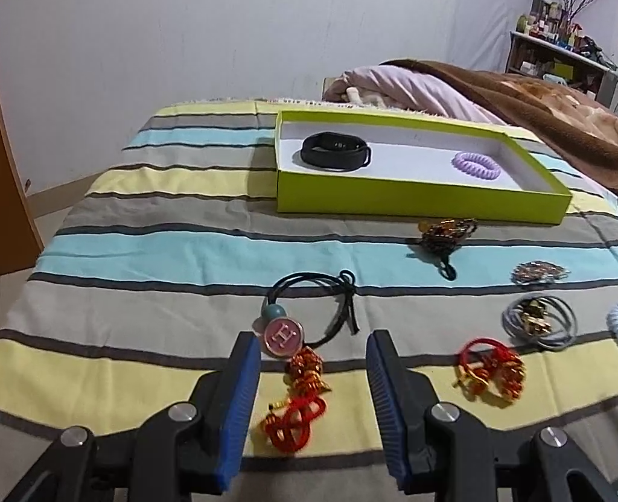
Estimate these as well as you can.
| estimated depth of the surface at column 475, row 289 | 9.1in |
| range the surface at column 475, row 289 to the surface at column 22, row 257 | 44.1in |
| sensor-to-surface at column 211, row 333 distance | 7.4in |
| camera range to the surface at column 168, row 101 | 45.7in |
| distance from camera to the surface at column 22, row 257 | 33.0in |
| the surface at column 221, row 196 z-depth | 11.4in |
